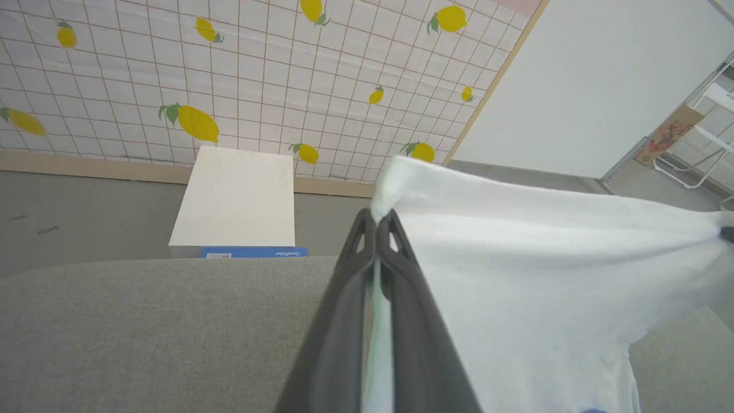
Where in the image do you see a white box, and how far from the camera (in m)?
[234,201], 0.609 m

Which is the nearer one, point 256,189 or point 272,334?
point 272,334

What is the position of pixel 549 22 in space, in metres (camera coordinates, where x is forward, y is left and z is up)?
(0.809, -0.542, 0.512)

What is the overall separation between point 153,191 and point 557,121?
1412 mm

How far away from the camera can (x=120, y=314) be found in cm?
23.1

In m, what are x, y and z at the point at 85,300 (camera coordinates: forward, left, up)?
(0.232, 0.243, -0.092)

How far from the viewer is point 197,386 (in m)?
0.209

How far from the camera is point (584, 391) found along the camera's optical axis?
0.852 ft

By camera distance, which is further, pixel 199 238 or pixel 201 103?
pixel 201 103

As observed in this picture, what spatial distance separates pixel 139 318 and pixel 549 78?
1.211m

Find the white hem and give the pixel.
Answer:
(516, 241)

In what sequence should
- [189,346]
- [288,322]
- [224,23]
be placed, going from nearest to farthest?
1. [189,346]
2. [288,322]
3. [224,23]

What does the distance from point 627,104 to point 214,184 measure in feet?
5.081

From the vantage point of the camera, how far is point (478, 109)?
77.2cm

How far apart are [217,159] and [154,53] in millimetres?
244

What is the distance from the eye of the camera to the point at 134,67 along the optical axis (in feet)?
1.738

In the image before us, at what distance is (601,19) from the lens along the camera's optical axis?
0.831 metres

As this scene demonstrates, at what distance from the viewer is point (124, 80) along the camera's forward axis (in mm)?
542

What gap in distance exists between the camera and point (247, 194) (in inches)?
24.80
